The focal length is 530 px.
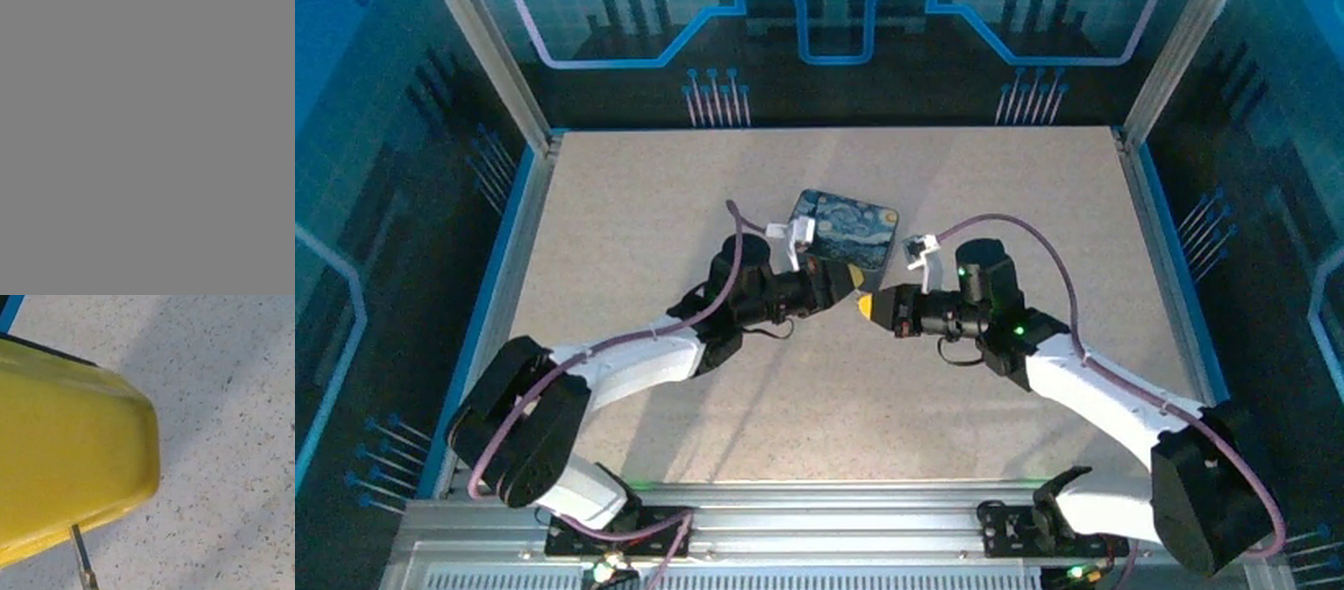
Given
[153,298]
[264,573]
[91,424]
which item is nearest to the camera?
[91,424]

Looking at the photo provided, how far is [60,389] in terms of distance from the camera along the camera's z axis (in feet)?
0.246

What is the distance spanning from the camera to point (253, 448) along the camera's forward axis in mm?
312

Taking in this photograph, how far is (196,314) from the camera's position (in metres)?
0.395

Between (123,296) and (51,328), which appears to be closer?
(123,296)

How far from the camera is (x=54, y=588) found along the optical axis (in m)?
0.398

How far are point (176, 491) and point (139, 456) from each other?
0.267 metres

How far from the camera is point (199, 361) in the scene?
37.4cm

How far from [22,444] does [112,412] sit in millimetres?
14

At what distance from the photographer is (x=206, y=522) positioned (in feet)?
1.040

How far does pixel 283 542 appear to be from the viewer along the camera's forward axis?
27.6cm

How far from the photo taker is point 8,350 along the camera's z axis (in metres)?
0.103

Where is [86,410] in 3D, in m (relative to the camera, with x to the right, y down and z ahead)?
(-0.009, -0.005, 0.076)

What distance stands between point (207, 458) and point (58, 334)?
27.9cm

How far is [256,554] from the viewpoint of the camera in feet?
0.933

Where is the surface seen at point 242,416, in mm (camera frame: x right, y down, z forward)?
(57, -16, 327)

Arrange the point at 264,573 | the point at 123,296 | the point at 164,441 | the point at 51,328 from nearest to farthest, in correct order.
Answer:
the point at 264,573
the point at 164,441
the point at 123,296
the point at 51,328

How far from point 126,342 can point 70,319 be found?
11.6cm

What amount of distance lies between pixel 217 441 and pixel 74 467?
264mm

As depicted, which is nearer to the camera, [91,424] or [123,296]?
[91,424]

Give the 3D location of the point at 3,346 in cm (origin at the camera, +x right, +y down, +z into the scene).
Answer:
(-3.0, -2.0, 10.6)

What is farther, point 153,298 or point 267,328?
point 153,298

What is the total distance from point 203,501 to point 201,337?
0.124m
